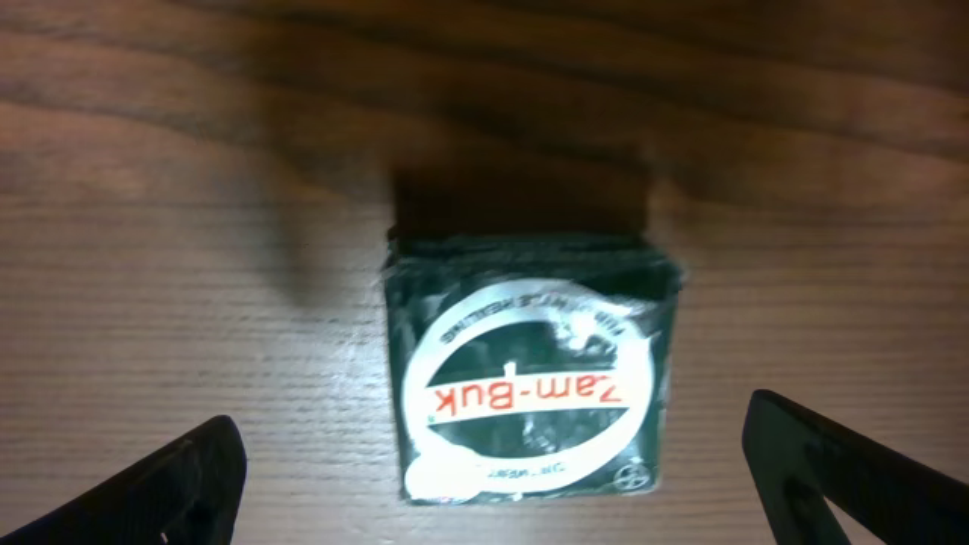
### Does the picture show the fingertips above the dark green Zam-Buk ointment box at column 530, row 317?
no

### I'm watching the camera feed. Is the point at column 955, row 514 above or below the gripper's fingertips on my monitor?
below

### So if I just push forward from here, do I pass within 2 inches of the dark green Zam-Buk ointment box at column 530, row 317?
yes

